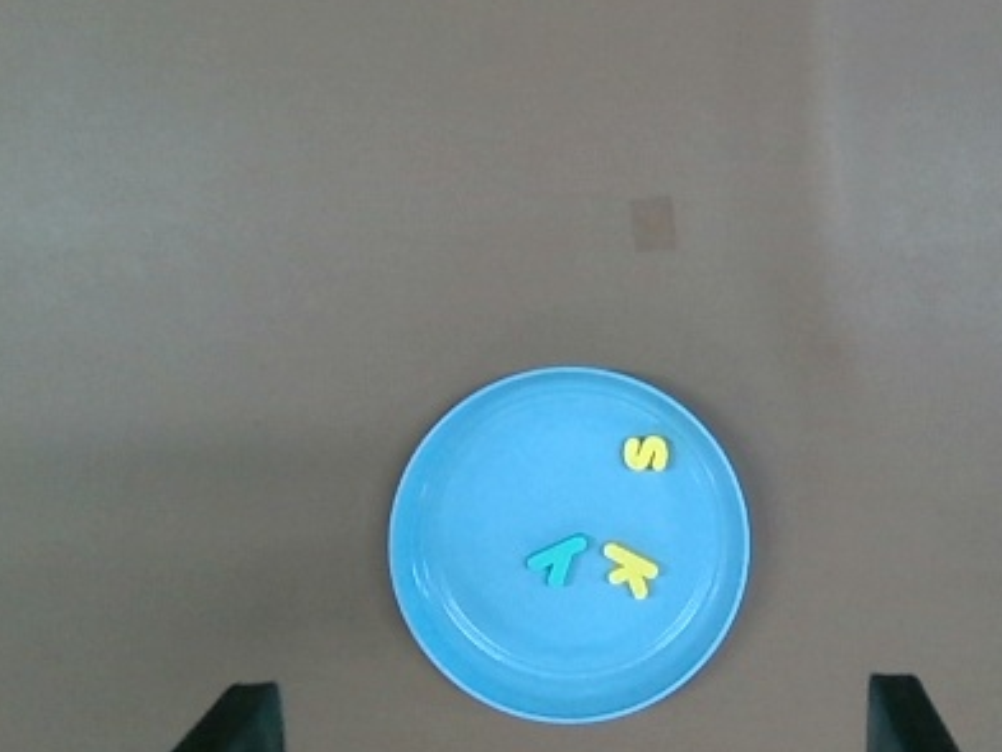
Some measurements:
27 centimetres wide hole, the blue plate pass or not yes
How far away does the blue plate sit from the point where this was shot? The z-distance from the camera to the blue plate is 56.1 centimetres.
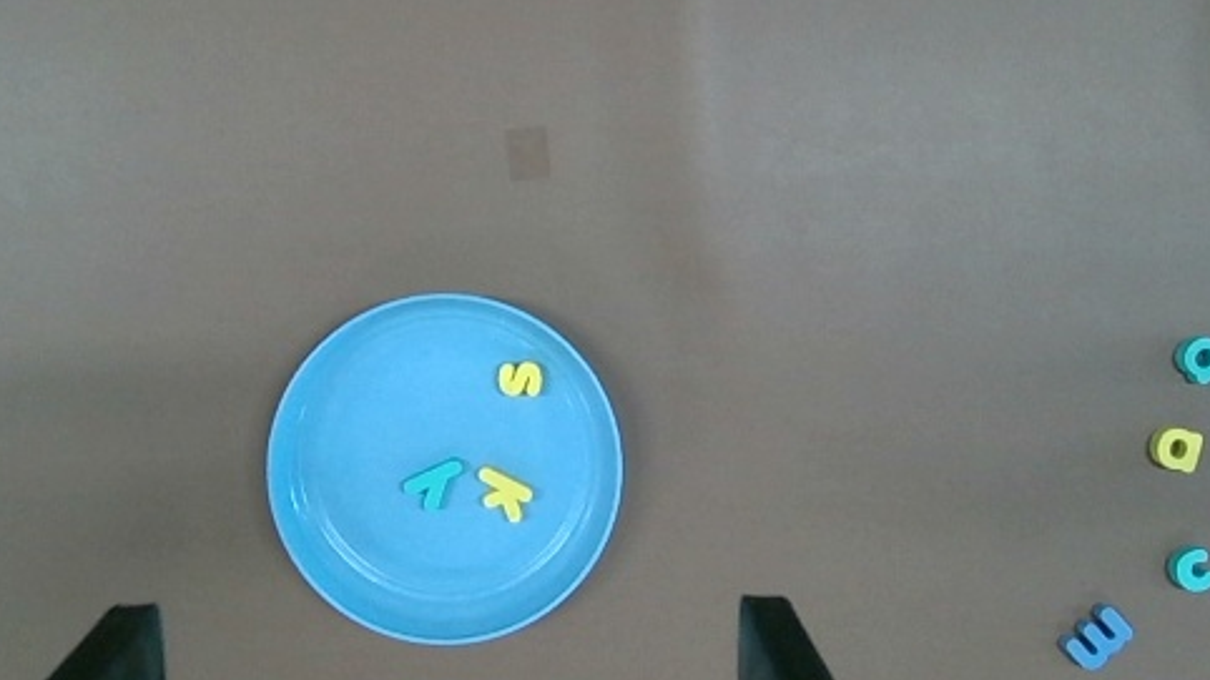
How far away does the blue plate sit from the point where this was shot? The z-distance from the camera to the blue plate is 56.0 centimetres.
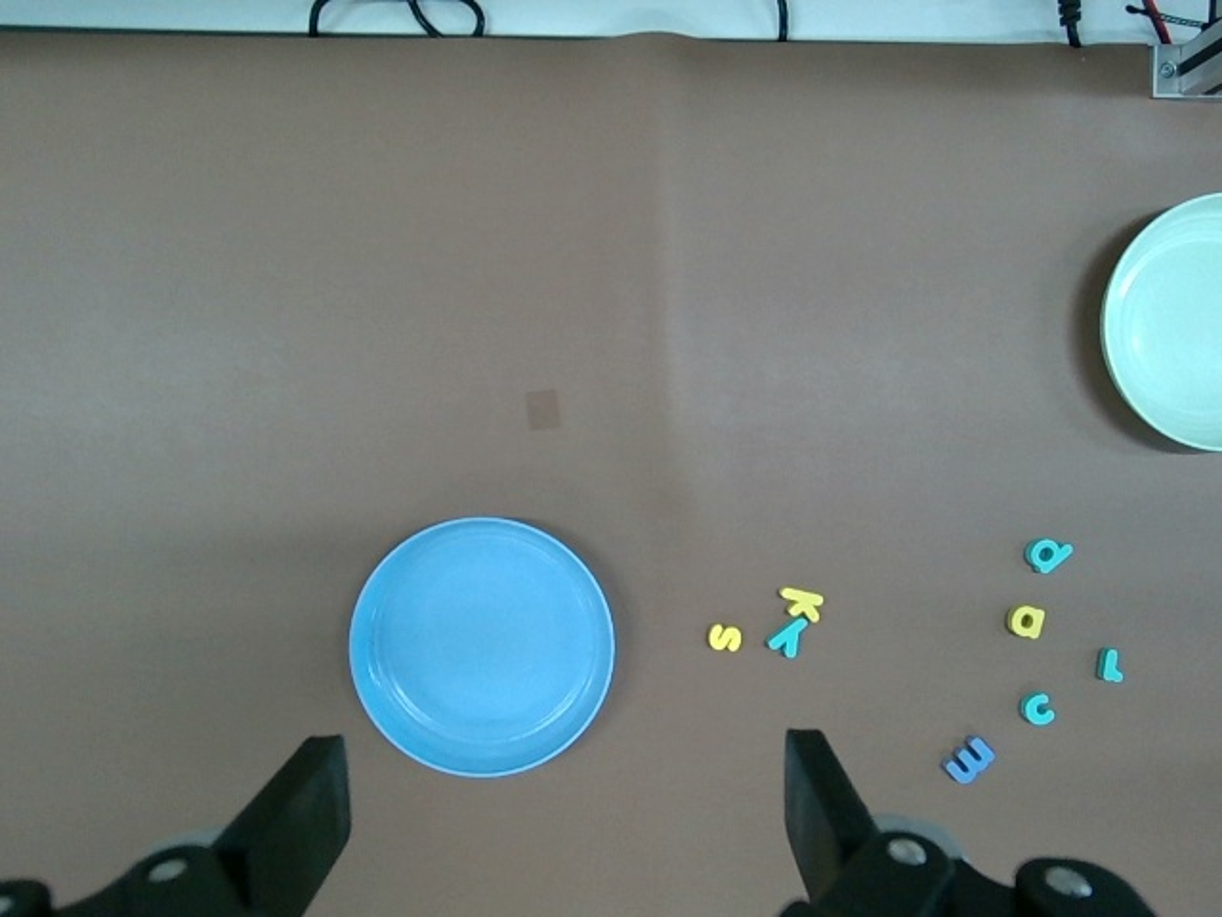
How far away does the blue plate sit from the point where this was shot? The z-distance from the camera to the blue plate is 57.2 centimetres.
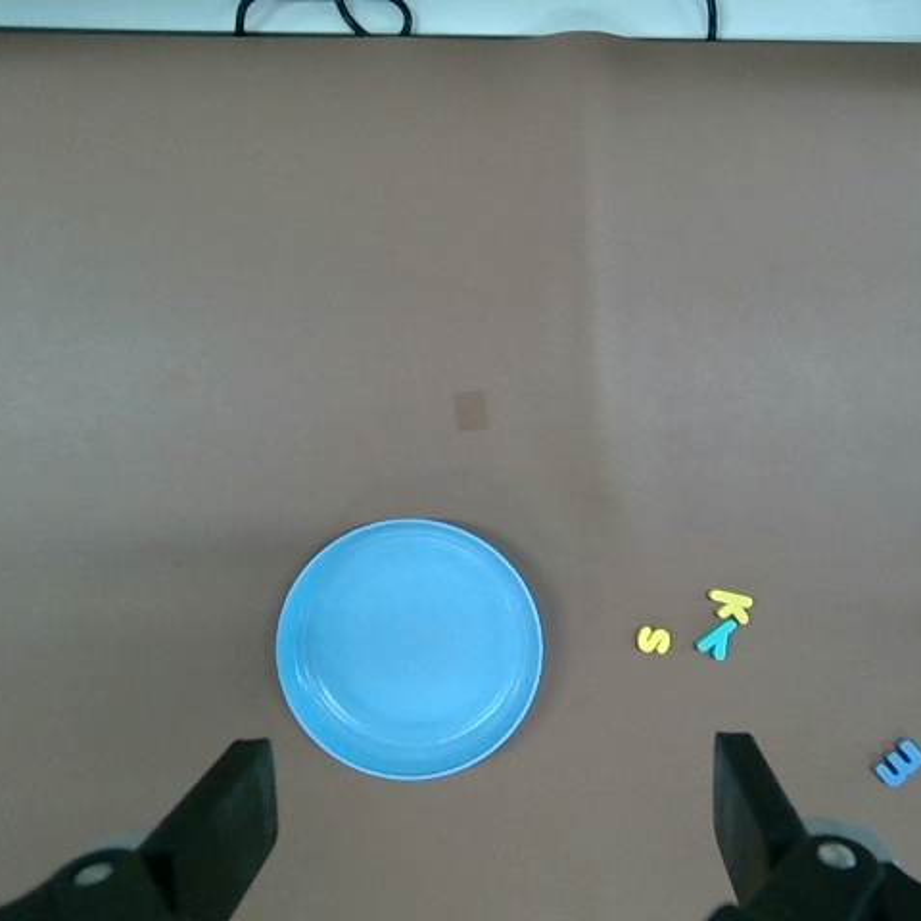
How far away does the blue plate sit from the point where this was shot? The z-distance from the camera to the blue plate is 57.2 centimetres.
